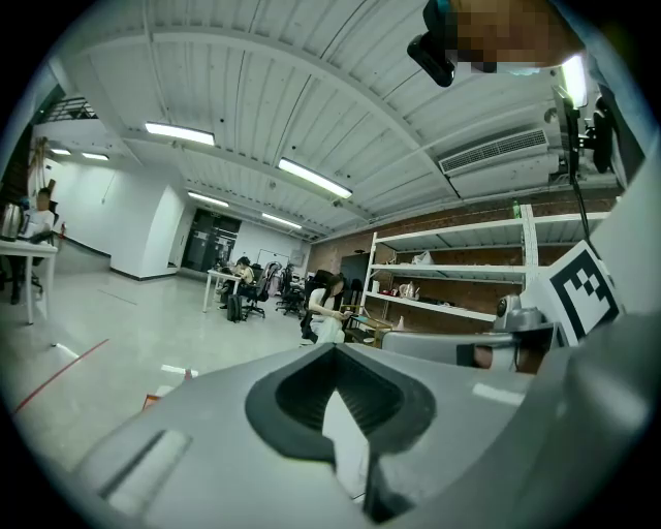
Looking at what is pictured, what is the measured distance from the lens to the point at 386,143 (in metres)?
1.614

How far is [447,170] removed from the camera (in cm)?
144.1

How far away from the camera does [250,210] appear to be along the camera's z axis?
4.328 meters

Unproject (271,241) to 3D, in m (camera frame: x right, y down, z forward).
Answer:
(-2.059, -0.848, 4.941)

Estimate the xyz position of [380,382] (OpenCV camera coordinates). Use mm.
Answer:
(29, 71, 81)

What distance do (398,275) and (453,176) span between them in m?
1.702

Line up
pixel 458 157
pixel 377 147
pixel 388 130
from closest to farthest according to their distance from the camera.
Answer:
1. pixel 458 157
2. pixel 388 130
3. pixel 377 147

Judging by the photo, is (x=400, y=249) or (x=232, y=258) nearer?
(x=400, y=249)

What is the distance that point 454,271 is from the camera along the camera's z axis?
53.26 inches

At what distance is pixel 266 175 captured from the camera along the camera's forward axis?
2.444 meters

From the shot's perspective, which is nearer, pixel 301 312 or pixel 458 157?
pixel 458 157

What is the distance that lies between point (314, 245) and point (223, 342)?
4.807 metres

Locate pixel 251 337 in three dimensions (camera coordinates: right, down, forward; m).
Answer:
(-1.181, 1.020, 2.000)

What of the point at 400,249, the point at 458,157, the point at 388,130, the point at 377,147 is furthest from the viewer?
the point at 400,249

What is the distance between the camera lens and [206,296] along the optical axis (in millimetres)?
2211

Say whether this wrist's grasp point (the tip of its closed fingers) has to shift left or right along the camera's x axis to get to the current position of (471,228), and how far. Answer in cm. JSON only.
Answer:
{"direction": "right", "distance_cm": 137.7}

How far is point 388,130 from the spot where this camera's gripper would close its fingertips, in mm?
2199

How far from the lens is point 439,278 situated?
196.1cm

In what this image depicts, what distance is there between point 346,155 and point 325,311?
2.134 meters

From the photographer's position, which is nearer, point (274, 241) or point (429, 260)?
point (429, 260)

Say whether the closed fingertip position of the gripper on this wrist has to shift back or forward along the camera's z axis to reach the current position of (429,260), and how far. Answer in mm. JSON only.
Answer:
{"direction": "forward", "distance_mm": 1776}

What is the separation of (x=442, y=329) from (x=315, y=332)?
5.446ft

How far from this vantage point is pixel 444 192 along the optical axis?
7.030 feet

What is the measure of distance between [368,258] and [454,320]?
174.1 centimetres

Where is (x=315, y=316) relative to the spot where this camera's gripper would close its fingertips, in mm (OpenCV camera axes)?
(-215, 526, 1651)

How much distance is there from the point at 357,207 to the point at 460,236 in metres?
2.333

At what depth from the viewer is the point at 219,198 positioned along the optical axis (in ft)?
11.939
